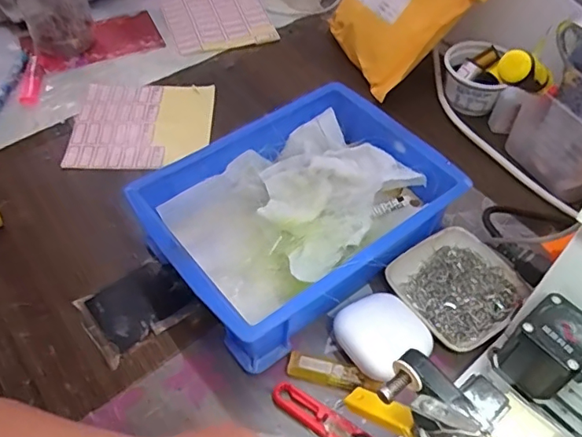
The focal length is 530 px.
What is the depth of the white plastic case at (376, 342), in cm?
42.0
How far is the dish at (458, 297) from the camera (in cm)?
45.4
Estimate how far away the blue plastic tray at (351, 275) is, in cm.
47.2
